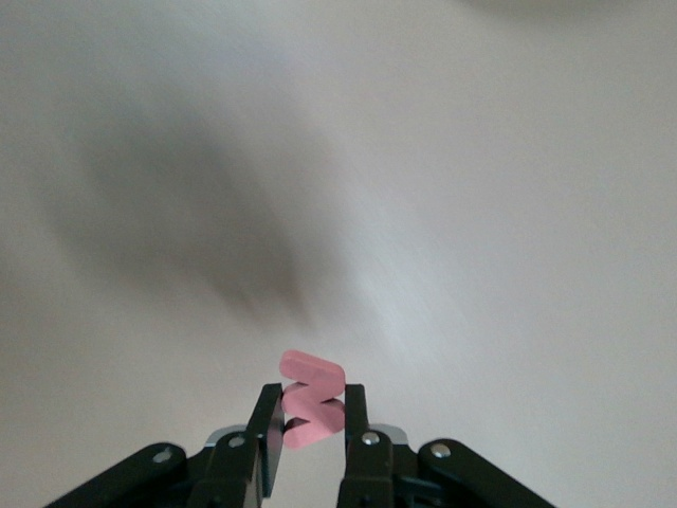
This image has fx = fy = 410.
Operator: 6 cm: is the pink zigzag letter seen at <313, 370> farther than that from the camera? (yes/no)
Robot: yes
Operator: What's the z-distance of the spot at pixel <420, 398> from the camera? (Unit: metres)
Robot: 0.242 m
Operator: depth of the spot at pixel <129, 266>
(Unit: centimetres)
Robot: 22.0 cm
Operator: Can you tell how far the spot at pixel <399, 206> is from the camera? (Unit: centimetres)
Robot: 22.8 cm
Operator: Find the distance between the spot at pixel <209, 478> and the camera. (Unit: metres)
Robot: 0.093 m
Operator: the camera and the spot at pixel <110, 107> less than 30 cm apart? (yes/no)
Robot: yes
